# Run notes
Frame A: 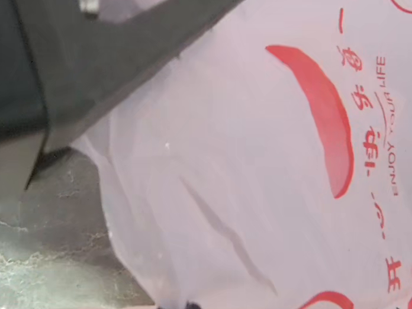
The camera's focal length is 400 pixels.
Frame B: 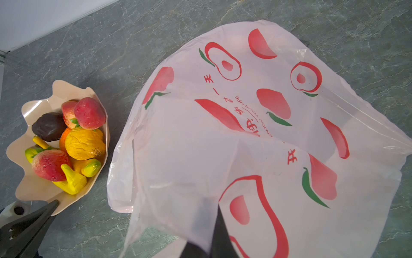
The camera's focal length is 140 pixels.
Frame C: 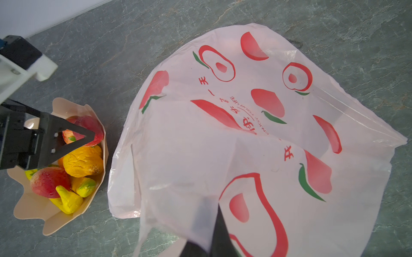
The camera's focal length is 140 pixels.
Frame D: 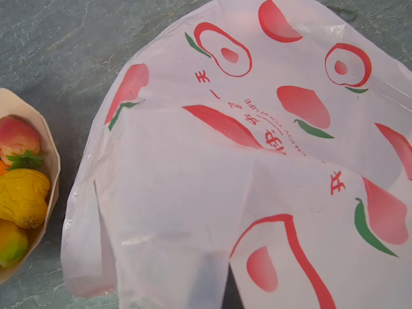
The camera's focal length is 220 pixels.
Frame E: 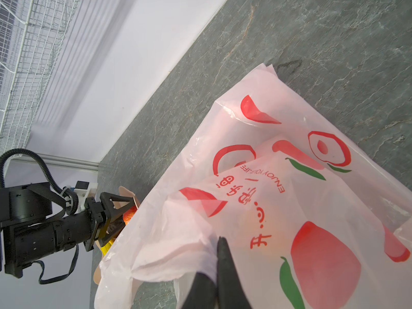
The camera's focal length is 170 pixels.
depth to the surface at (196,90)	45.0 centimeters
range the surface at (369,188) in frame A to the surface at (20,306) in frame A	21.6 centimeters
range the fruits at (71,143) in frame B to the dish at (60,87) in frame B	12.8 centimeters
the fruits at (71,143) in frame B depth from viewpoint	27.5 centimeters
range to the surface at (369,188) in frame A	21.3 centimeters
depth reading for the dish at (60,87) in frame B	31.0 centimeters
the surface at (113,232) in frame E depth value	41.9 centimeters
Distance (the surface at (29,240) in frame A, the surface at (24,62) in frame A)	21.5 centimeters
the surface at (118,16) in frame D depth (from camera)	37.3 centimeters
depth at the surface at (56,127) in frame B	30.6 centimeters
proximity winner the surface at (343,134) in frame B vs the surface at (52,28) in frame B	The surface at (343,134) in frame B
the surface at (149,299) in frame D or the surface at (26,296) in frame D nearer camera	The surface at (149,299) in frame D
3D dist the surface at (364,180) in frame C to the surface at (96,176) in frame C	46.9 centimeters
